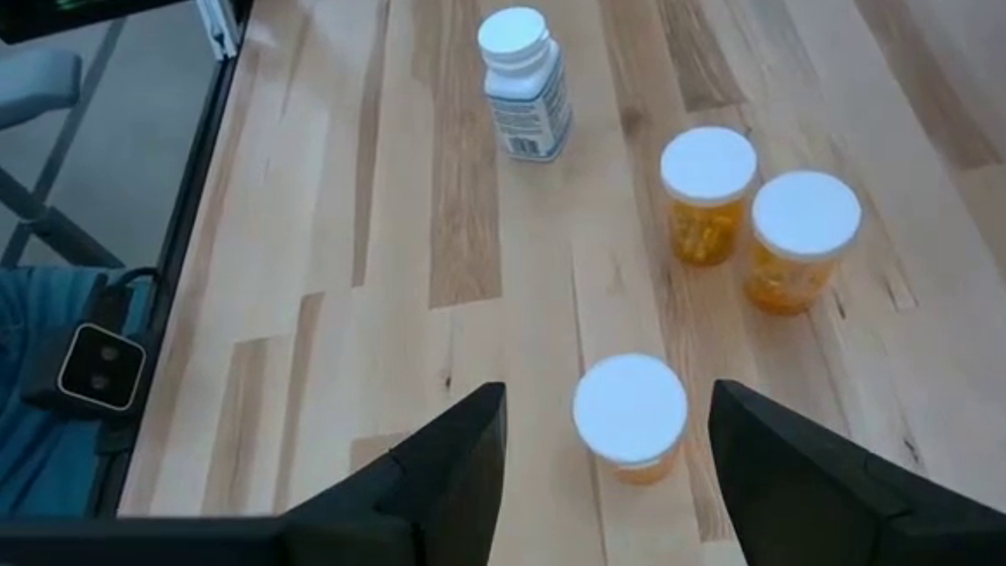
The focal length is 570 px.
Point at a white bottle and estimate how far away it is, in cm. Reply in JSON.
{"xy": [521, 49], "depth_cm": 31.1}
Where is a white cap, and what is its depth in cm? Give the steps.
Pixel: (628, 400)
Edge pixels: (573, 410), (685, 410)
Size in pixels = 685 − 573 = 112 px
Physical size ≈ 4.4 cm
Distance = focal length × physical size / size in pixels = 570 × 4.4 / 112 = 22.4 cm
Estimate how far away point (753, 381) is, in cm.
28.7
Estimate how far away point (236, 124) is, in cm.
46.2
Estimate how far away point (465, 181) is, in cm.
38.6
